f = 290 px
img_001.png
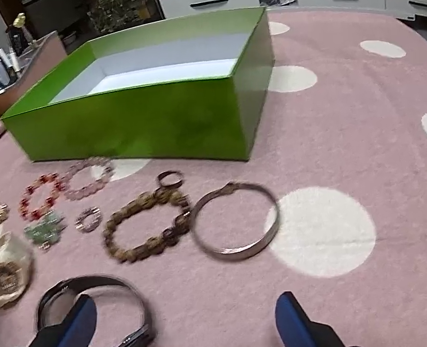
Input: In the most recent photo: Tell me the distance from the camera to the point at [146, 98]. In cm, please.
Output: 20.9cm
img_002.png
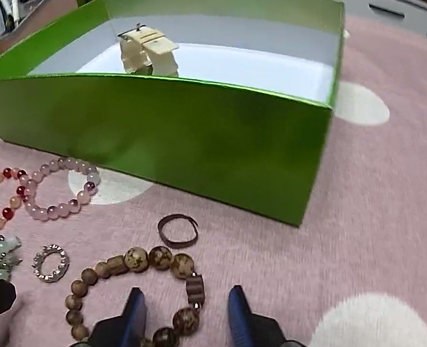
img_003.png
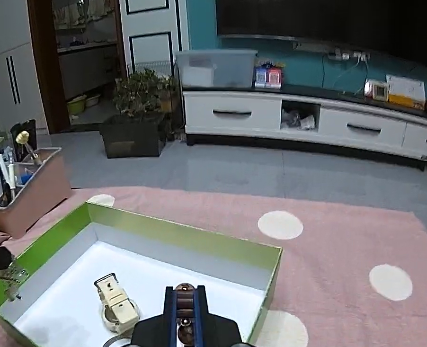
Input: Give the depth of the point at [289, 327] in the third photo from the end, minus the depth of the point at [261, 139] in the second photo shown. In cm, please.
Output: -2.1cm
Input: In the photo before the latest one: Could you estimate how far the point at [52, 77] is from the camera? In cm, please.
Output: 13.6cm
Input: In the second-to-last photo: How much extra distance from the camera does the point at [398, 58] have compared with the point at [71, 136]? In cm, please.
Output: 13.3cm
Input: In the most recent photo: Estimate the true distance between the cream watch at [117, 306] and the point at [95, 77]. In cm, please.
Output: 364.0cm
